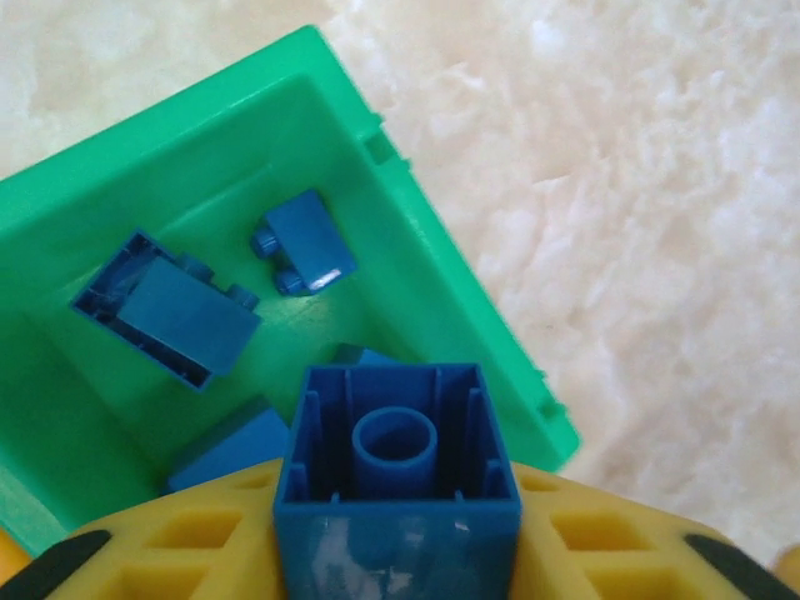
Operator: To aim at the blue legos @ column 169, row 306, where should the TCP go, across and up or down?
1: 6.0 centimetres right, then 1.4 centimetres up
2: 6.0 centimetres left, then 1.4 centimetres up
Robot: 2
Operator: Is the green bin @ column 406, row 225 positioned less than 10 centimetres from the arm's fingertips?
1: No
2: Yes
Robot: 2
Operator: For the gripper to line up with the blue brick @ column 398, row 450, what vertical move in the end effector's frame is needed?
Robot: 1.1 centimetres up
Operator: Report the depth value at the blue brick @ column 398, row 450.
1: 8.6 centimetres
2: 14.5 centimetres
Robot: 1
Operator: What's the approach-axis offset to the blue legos @ column 169, row 306 from the fingertips?
1: 4.7 centimetres
2: 2.3 centimetres
3: 9.5 centimetres
Robot: 1
